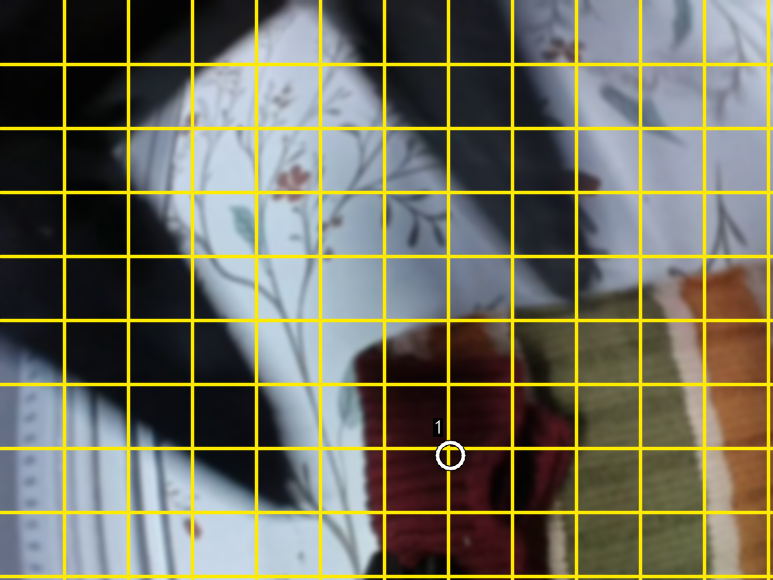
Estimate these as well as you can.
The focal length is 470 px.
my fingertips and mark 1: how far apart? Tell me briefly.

The fingertips are 30mm from mark 1.

